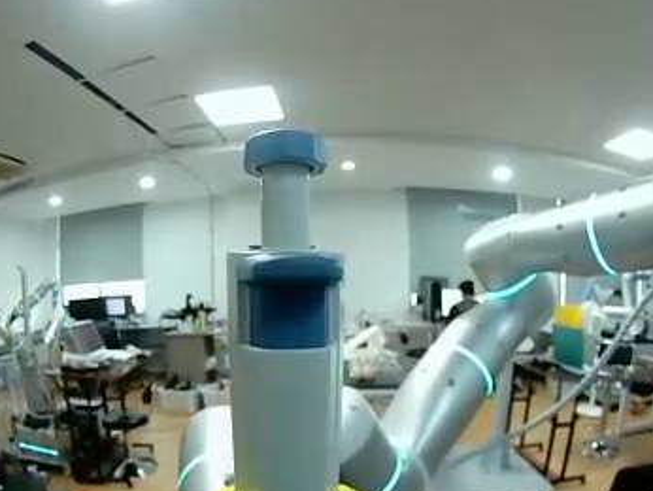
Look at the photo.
In the comparison between point (176, 27) and point (380, 203), the closer to the camera is point (176, 27).
From the lens, point (217, 8) is about 1.82 m away.
Point (452, 242) lies at roughly 5.35 m from the camera.
Depth-wise, of point (127, 480) and point (572, 318), the nearer is point (127, 480).
In this image, the depth of point (336, 121) is roughly 3.55 m.
